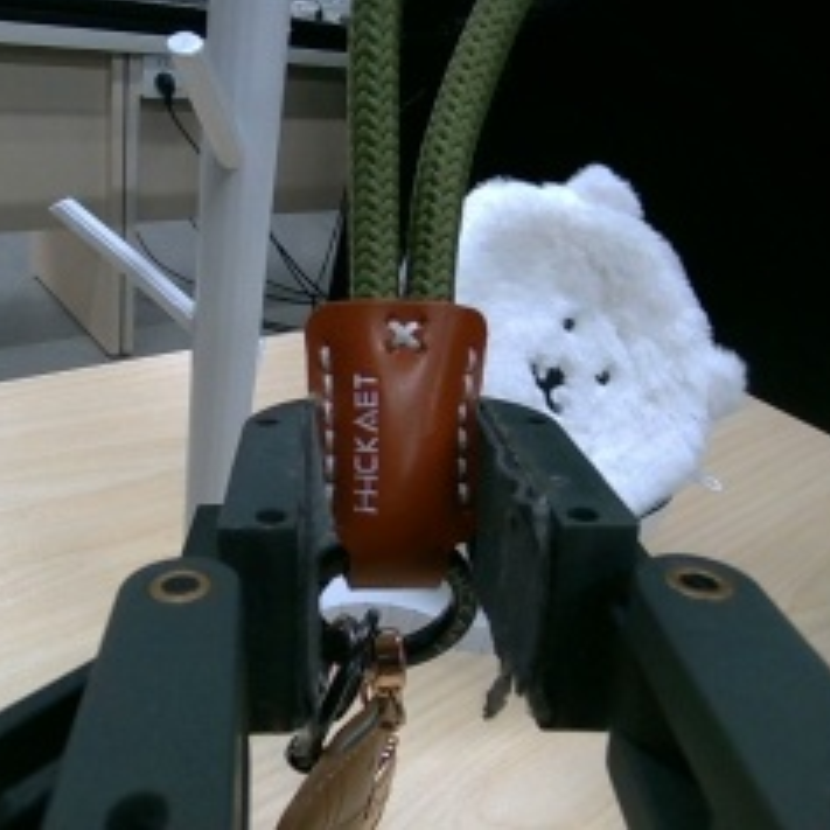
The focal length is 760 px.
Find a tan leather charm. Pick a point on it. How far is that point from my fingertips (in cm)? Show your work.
Where the fingertips would meet: at (400, 460), depth ≈ 11.4 cm
Tan leather charm: at (393, 351), depth ≈ 10.1 cm
Ahead = object depth − fingertip depth = 10.1 − 11.4 = -1.3 cm
Right of the fingertips ≈ -0.2 cm
Down from the fingertips ≈ -1.5 cm
Total distance = √(ahead² + right² + down²) = √((-1.3)² + (-0.2)² + (-1.5)²) = 2.0 cm
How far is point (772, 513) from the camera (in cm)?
43.8
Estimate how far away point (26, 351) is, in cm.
169.1
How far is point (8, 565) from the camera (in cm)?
31.4
